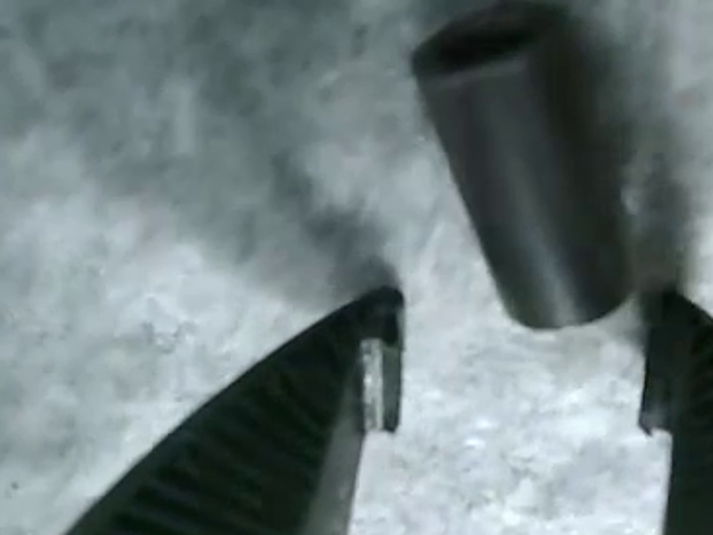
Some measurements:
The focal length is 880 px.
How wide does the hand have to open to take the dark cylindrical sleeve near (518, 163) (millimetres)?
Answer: roughly 16 mm
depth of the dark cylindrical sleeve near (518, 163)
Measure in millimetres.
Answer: roughly 92 mm
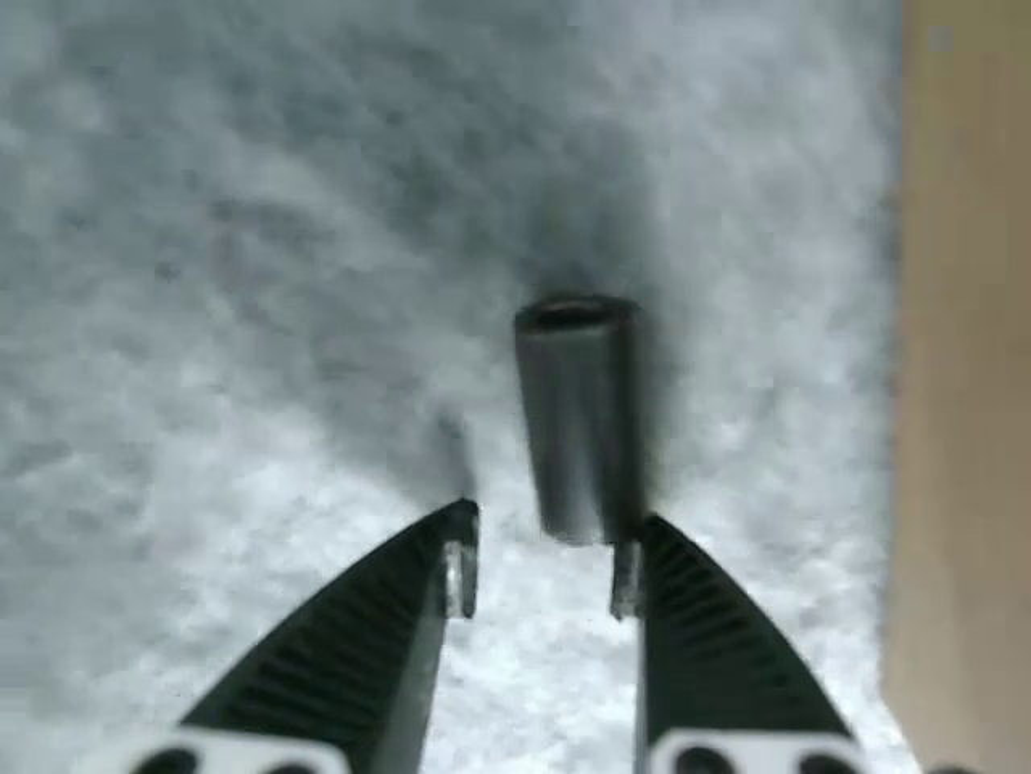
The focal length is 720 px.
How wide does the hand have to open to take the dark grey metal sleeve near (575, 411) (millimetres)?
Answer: roughly 16 mm
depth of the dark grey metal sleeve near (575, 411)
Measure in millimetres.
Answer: roughly 101 mm
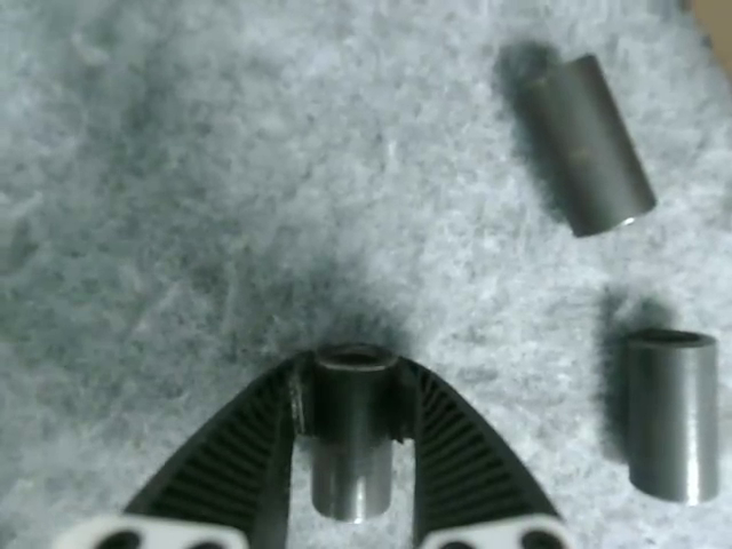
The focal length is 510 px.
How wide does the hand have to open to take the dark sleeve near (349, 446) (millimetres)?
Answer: roughly 18 mm
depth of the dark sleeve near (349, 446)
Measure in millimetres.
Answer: roughly 108 mm
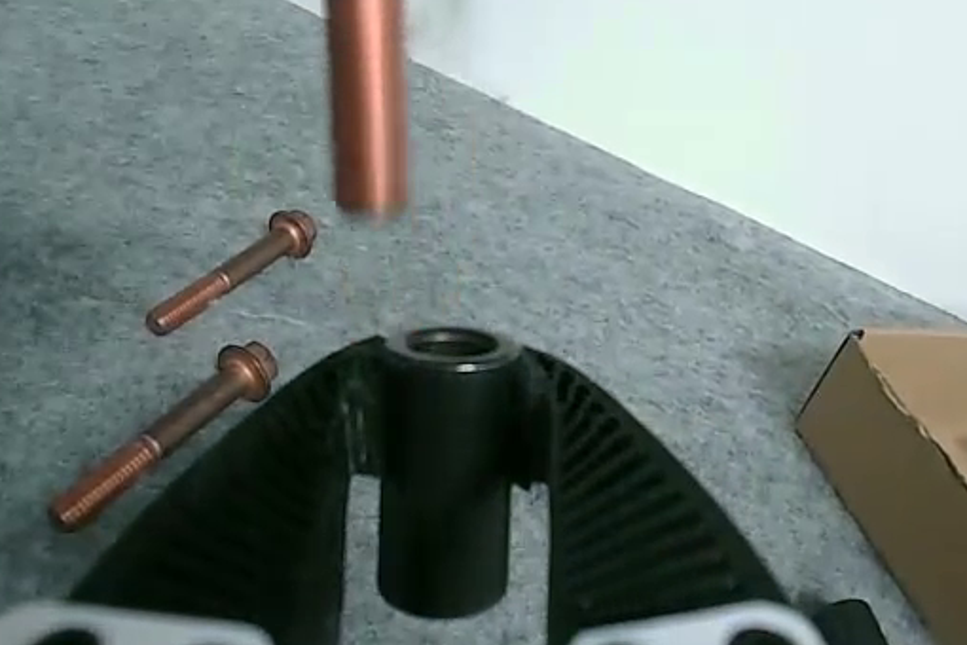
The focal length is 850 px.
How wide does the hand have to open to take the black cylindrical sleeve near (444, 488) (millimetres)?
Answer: roughly 17 mm
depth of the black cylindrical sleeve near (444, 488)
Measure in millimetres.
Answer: roughly 114 mm
